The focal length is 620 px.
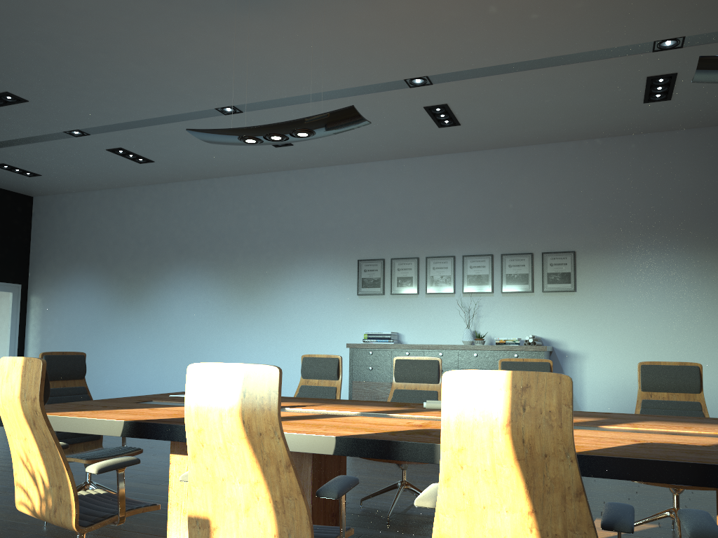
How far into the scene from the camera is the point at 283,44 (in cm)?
521

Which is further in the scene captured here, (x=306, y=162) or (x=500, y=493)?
(x=306, y=162)

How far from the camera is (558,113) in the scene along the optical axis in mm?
6647

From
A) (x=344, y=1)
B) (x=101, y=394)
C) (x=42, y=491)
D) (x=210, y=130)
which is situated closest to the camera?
(x=42, y=491)

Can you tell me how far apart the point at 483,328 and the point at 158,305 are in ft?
16.5

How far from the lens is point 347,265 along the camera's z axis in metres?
8.48

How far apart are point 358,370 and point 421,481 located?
218 cm

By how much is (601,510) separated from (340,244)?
4.99m

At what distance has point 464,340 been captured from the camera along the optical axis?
7542 mm

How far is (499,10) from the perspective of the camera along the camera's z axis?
464 centimetres

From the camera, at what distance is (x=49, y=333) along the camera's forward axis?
10411mm

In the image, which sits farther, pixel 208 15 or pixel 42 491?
pixel 208 15

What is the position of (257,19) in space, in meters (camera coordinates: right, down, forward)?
(-0.79, -2.16, 4.83)

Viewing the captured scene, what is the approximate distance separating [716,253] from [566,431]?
6098mm

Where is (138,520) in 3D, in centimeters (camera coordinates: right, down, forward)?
(-148, 150, 418)

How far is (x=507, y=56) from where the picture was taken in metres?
5.36

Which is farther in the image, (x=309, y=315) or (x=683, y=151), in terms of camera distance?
(x=309, y=315)

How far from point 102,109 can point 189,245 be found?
3.03 metres

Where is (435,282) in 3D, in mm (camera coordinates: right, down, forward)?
(977, -193, 7977)

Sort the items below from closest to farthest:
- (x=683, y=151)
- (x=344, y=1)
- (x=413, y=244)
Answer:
(x=344, y=1) → (x=683, y=151) → (x=413, y=244)

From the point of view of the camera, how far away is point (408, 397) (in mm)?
4848

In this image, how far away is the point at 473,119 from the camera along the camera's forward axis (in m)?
6.85

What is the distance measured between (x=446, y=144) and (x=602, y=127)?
1.81 meters
